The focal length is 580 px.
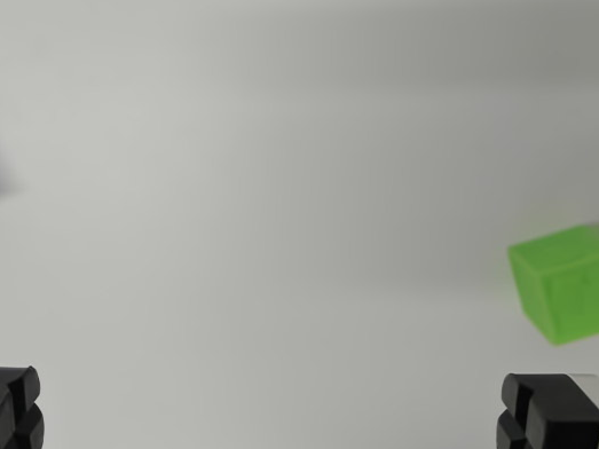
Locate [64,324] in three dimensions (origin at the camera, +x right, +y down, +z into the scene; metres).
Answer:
(-0.179, 0.076, 0.438)

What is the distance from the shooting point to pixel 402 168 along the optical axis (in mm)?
403

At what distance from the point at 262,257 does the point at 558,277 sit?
0.639ft

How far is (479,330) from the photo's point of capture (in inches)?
17.12

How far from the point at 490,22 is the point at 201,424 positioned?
1.183 feet

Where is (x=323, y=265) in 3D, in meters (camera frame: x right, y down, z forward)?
(0.018, 0.030, 0.423)

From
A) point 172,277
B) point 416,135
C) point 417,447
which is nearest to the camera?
point 416,135

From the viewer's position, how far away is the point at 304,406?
1.490 feet

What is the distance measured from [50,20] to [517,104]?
1.022 ft

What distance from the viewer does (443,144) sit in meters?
0.398

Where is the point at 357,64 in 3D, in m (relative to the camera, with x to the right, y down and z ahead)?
(0.038, -0.105, 0.385)

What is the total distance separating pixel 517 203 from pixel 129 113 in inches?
10.78

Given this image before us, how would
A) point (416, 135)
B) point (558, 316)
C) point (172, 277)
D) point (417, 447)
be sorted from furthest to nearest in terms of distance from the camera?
point (417, 447) → point (172, 277) → point (416, 135) → point (558, 316)

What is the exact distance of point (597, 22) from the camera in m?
0.377

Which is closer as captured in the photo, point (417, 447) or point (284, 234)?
point (284, 234)

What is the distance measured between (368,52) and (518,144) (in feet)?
0.391

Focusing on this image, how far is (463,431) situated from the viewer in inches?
18.05

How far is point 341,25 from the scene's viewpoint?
37.9 centimetres

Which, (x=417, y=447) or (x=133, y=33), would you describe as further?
(x=417, y=447)

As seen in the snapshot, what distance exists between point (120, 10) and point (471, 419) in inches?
15.39

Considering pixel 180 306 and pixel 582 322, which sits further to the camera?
pixel 180 306

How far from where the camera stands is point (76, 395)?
454mm

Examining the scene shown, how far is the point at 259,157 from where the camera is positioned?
0.402 m
